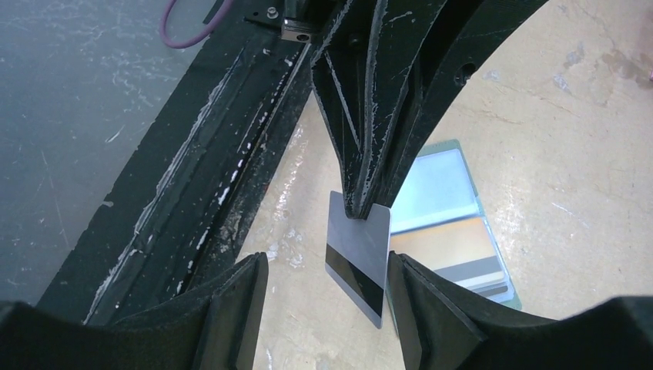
<question>Estimate how far the spot at (267, 66) lies from the spot at (408, 54) in the physical scene.</question>
<answer>11.7 in.</answer>
<question>What's the spatial distance between the spot at (354, 348) and the spot at (362, 117)?</question>
<answer>7.9 in.</answer>
<question>Guess how far the spot at (173, 63) is from the lens.</question>
<answer>15.1 in.</answer>
